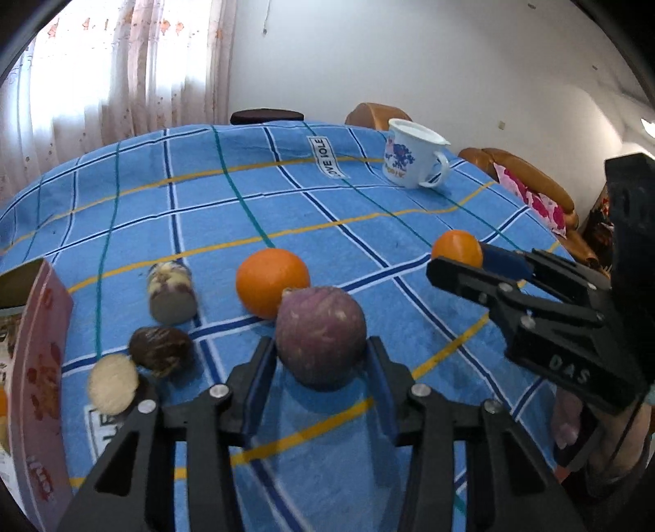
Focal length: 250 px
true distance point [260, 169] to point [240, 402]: 12in.
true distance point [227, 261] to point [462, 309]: 8in.
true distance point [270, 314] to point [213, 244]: 4in.
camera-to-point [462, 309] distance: 7in.
